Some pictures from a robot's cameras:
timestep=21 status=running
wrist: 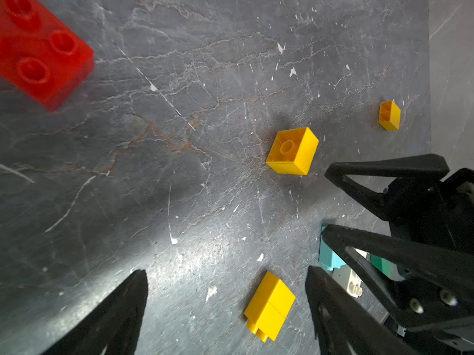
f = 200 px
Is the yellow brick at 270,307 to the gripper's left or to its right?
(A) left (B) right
B
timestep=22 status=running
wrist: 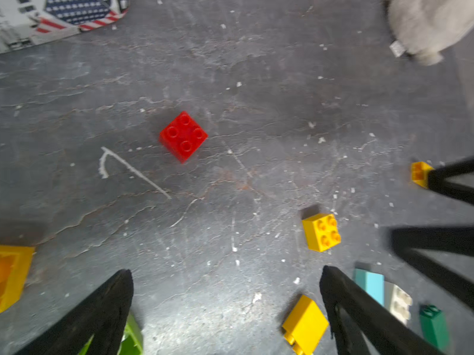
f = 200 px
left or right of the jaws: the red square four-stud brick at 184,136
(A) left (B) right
A
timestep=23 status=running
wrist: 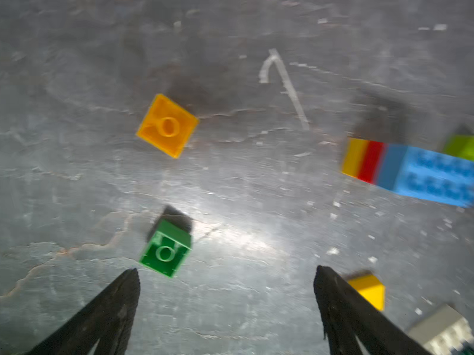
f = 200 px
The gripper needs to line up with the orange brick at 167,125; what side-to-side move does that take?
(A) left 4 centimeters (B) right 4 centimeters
A
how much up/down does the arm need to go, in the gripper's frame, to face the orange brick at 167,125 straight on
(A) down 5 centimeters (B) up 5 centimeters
B
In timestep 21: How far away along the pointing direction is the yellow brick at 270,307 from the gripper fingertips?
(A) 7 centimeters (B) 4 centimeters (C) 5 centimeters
B
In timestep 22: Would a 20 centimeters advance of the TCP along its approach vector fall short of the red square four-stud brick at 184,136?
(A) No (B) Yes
A
